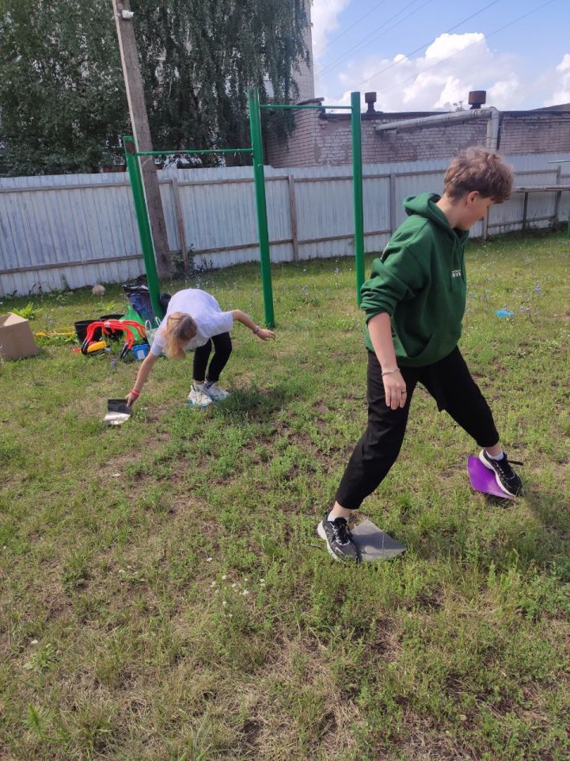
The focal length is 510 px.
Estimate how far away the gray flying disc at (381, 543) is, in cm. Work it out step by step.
Edge pixels: (354, 525), (397, 557)
Real size ≈ 25.6 cm
Size in the image = √((397 − 354)² + (557 − 525)²) = 54 px
Depth = focal length × real size ÷ size in the image = 510 × 25.6 ÷ 54 = 241.8 cm
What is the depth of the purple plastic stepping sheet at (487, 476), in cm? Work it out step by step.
Edge pixels: (470, 455), (505, 499)
Real size ≈ 31.4 cm
Size in the image = √((505 − 470)² + (499 − 455)²) = 56 px
Depth = focal length × real size ÷ size in the image = 510 × 31.4 ÷ 56 = 286.0 cm
